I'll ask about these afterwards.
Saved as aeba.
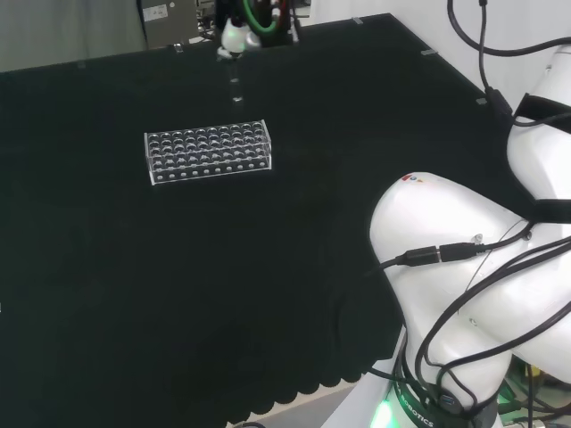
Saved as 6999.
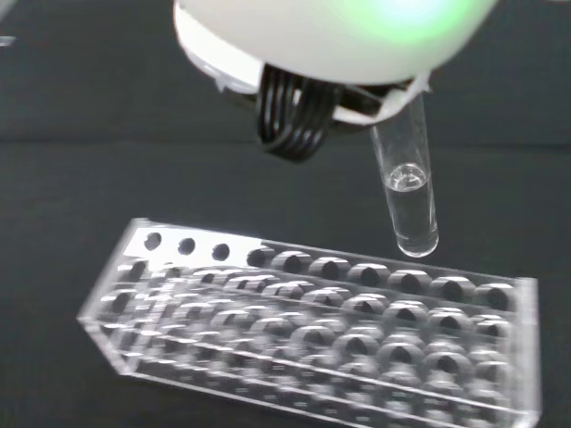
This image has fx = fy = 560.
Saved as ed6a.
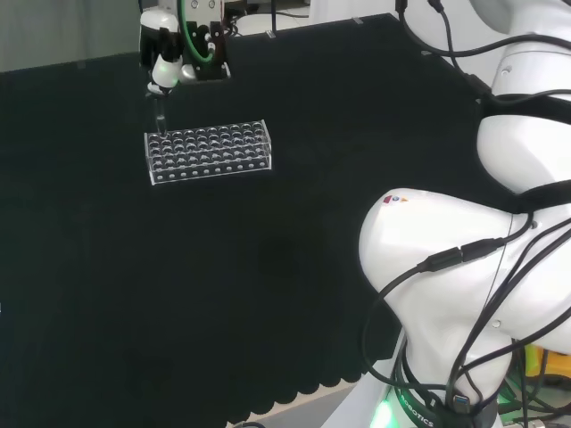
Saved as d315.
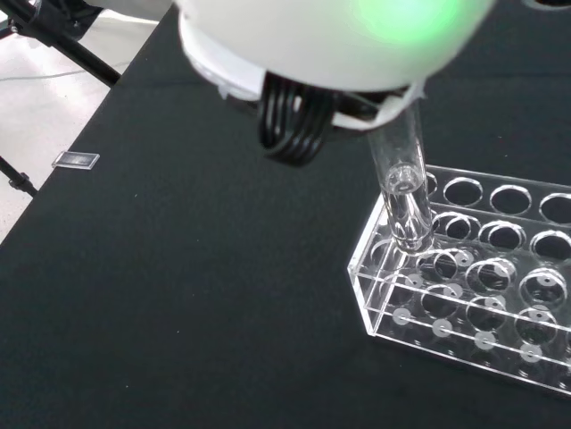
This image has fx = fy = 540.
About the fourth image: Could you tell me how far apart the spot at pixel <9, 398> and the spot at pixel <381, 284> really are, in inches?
About 10.4 inches.

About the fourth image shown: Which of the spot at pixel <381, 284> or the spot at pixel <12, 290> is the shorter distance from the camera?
The spot at pixel <381, 284>.

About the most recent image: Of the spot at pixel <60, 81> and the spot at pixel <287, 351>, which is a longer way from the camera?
The spot at pixel <60, 81>.

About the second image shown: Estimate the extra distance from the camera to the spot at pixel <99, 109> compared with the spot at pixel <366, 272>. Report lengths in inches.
About 6.6 inches.

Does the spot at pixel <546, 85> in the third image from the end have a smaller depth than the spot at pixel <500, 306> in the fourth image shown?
No.

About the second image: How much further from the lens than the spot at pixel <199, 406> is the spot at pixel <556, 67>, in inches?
About 7.0 inches.

